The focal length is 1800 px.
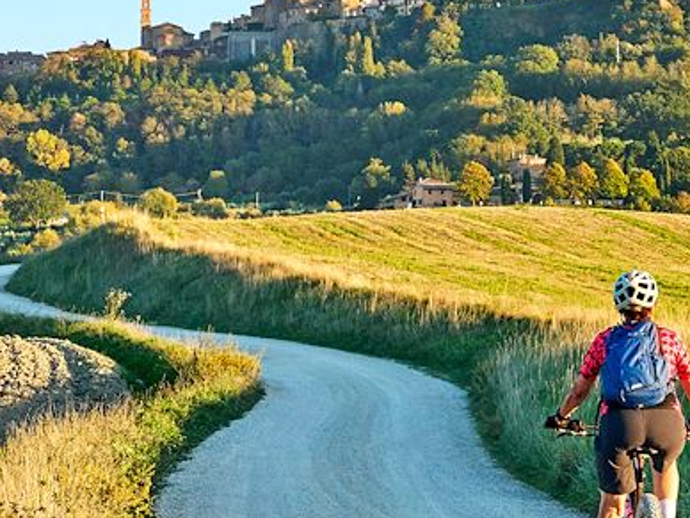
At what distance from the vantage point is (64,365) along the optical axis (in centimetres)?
3428

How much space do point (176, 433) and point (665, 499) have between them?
40.2ft

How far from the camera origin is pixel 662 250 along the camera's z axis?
237 ft

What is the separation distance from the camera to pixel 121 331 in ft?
127

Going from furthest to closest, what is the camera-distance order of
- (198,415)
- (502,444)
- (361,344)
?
(361,344) → (198,415) → (502,444)

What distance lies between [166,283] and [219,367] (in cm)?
2280

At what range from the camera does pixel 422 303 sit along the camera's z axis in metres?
37.9

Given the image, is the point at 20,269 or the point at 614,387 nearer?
the point at 614,387

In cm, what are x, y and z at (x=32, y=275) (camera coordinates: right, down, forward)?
(-1060, 55, 6254)

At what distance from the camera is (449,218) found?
77.1m

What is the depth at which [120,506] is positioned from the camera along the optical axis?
14674mm

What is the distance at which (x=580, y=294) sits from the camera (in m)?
49.4

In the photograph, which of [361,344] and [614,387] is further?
[361,344]

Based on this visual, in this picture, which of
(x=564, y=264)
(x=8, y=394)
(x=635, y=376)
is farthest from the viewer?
(x=564, y=264)

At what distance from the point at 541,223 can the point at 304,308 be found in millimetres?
35979

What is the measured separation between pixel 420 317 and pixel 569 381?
639 inches

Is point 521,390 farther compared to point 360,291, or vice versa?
point 360,291

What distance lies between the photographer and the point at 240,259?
49321mm

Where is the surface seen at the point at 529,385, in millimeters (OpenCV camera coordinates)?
(2216, 1523, 21604)

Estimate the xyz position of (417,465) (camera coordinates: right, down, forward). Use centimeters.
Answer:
(76, 217, 1894)

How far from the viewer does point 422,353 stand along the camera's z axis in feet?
114

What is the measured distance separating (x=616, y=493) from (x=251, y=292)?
36.3 meters

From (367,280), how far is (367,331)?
6.30 m
